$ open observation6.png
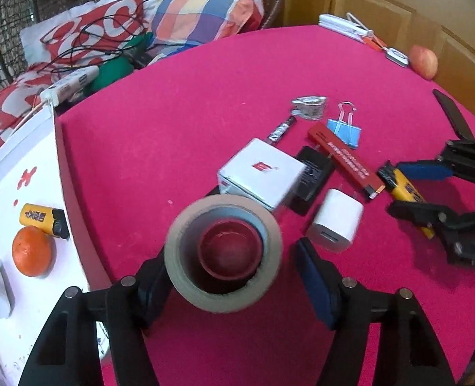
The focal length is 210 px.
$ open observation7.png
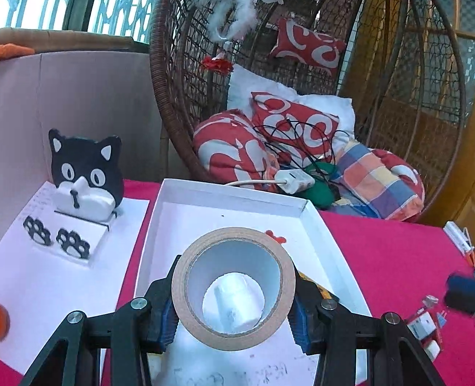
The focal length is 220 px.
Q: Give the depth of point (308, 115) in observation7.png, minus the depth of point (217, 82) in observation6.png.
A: 56.5 centimetres
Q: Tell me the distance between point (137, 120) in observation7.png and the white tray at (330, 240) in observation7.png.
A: ~76.0 centimetres
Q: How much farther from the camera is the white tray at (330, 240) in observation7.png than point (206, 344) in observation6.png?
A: 21.0 centimetres
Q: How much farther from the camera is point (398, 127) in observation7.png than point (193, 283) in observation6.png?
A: 64.5 centimetres
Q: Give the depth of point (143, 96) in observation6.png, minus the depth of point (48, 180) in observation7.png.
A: -6.6 centimetres
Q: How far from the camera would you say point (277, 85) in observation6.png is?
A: ~22.3 centimetres
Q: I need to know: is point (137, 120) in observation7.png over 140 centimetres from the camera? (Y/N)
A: N
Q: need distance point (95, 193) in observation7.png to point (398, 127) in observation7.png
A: ~100.9 centimetres
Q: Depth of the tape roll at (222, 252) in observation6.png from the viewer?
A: ~9.2 centimetres
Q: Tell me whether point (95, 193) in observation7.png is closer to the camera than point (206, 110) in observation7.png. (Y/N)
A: Y
